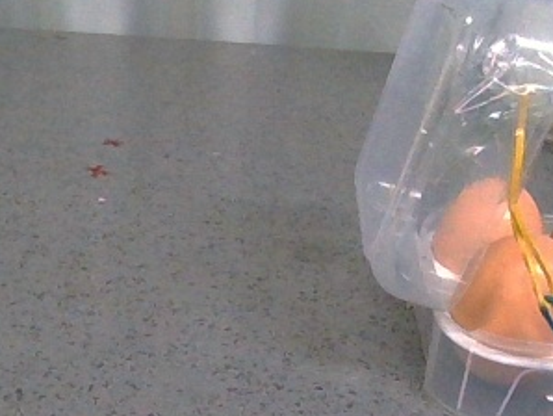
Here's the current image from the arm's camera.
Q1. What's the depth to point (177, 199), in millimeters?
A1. Approximately 410 mm

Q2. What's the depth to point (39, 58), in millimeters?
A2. Approximately 659 mm

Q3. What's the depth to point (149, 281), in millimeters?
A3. Approximately 327 mm

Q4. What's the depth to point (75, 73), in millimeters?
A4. Approximately 625 mm

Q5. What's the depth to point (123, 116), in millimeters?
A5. Approximately 531 mm

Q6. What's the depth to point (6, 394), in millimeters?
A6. Approximately 247 mm

